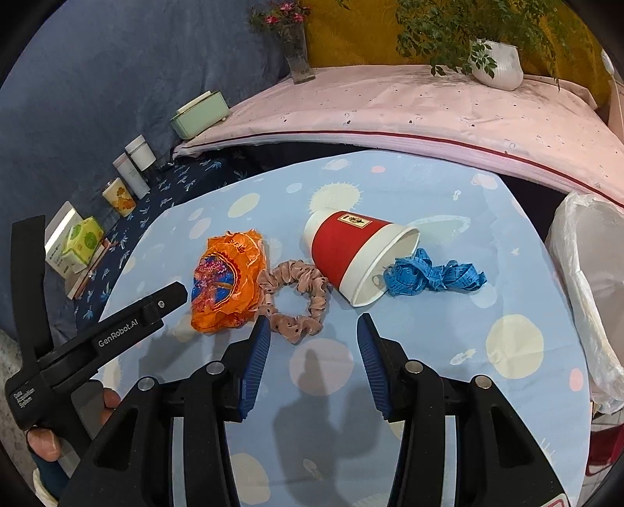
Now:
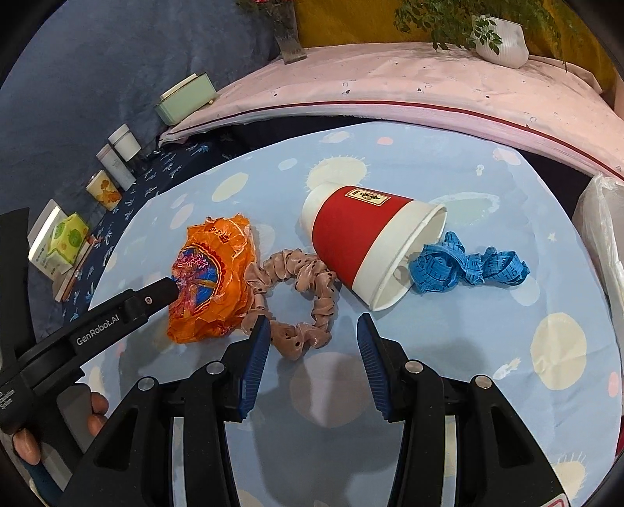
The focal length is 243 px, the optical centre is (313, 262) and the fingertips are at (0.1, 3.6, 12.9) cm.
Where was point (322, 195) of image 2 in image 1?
[320, 218]
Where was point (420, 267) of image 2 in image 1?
[390, 275]
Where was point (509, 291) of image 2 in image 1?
[469, 296]
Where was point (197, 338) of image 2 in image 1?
[216, 328]
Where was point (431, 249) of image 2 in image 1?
[400, 261]
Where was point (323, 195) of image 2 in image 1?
[321, 218]
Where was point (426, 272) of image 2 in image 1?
[396, 278]
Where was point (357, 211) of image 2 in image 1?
[345, 232]
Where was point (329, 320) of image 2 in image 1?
[322, 313]
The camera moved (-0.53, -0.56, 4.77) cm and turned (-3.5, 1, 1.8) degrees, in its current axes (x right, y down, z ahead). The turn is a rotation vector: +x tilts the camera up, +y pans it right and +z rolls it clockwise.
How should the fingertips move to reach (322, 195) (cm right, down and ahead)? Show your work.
Match in image 1: (320, 218)
Lens distortion: small
With the camera's turn undone = (320, 218) rotated by (3.5, -1, -1.8) degrees = (314, 202)
Parallax in x = 314 − 322 = -8 px, too small to triangulate
Depth ≈ 16.3 cm
Right of the camera = (x − centre x) × depth ÷ focal length = (322 − 313) × 16.3 ÷ 243 = 0.6 cm
Down from the camera = (y − centre y) × depth ÷ focal length = (195 − 262) × 16.3 ÷ 243 = -4.5 cm
Offset = (right, down, depth) − fingertips = (0.6, -4.5, 16.3) − (0.1, 3.6, 12.9) = (0.5, -8.1, 3.4) cm
Between the fingers? no
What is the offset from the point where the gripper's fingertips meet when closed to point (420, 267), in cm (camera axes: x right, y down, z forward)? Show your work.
Match in image 1: (390, 275)
Lens distortion: too large to triangulate
Depth ≈ 12.9 cm
Right of the camera ≈ 6.1 cm
Down from the camera ≈ 0.3 cm
Offset = (right, down, depth) − fingertips = (6.1, 0.3, 12.9) − (0.1, 3.6, 12.9) = (6.0, -3.3, 0.0) cm
Between the fingers? no
